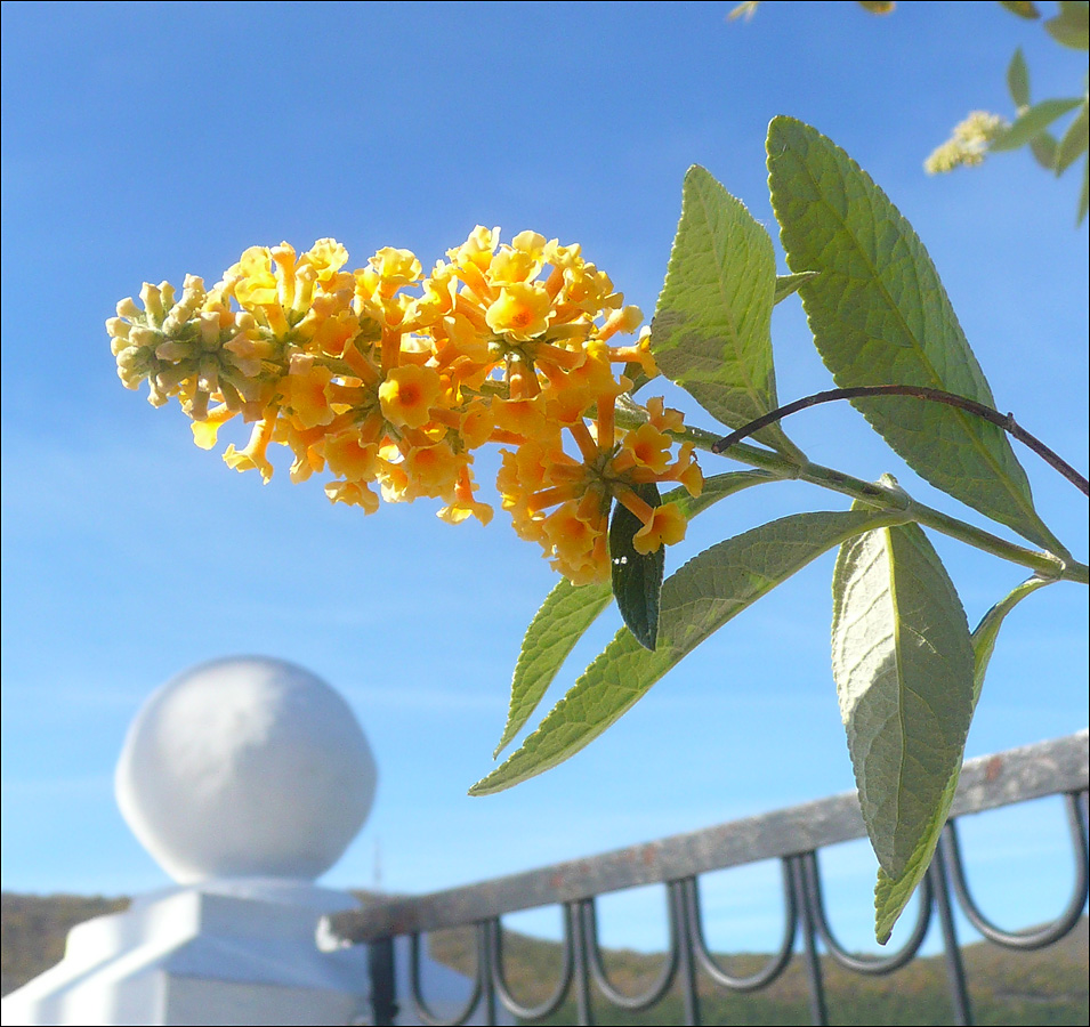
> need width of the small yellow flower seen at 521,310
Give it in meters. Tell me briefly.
Looks like 0.01 m.
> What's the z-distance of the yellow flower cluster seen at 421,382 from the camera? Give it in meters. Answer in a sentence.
That's 0.27 m.
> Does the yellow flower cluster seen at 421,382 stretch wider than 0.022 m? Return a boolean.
True
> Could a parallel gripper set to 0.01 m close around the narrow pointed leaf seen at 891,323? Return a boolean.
False
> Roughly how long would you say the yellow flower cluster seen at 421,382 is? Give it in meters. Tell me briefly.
Roughly 0.10 m.
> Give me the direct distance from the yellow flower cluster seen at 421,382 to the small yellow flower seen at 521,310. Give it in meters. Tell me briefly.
approx 0.02 m
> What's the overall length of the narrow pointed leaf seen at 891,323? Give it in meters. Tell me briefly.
0.10 m or so.
